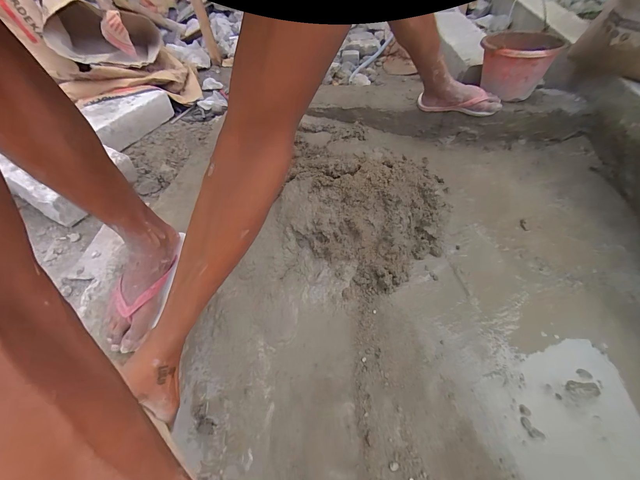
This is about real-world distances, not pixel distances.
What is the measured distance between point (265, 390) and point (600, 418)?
0.569 metres

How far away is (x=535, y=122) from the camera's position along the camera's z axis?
87.0 centimetres

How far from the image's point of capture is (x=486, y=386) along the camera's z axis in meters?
0.516

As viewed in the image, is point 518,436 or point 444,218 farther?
point 444,218

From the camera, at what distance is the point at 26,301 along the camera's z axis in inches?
5.73

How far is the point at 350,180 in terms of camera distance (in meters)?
0.644

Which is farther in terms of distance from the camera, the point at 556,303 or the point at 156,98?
the point at 156,98

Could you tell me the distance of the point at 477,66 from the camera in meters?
0.977

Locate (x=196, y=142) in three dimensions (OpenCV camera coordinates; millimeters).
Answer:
(-424, -335, 973)

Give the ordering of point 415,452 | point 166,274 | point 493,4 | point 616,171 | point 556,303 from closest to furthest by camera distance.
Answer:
1. point 415,452
2. point 166,274
3. point 556,303
4. point 616,171
5. point 493,4

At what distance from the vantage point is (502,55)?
32.76 inches

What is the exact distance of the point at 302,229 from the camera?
642 mm

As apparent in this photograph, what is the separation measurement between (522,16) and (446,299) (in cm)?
135.4

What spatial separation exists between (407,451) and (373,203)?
1.571ft

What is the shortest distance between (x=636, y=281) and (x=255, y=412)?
852mm

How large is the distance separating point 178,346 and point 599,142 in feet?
3.812

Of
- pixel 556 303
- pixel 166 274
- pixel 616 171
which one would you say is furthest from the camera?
pixel 616 171

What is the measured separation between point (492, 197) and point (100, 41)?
59.15 inches

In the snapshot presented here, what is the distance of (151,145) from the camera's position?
102.3cm

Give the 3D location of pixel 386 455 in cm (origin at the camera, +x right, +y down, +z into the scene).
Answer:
(10.7, 35.0, 46.0)

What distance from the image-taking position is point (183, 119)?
3.738 feet

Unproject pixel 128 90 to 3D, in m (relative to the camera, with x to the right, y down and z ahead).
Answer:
(-0.736, -0.576, 1.091)

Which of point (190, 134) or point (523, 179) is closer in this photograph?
point (523, 179)
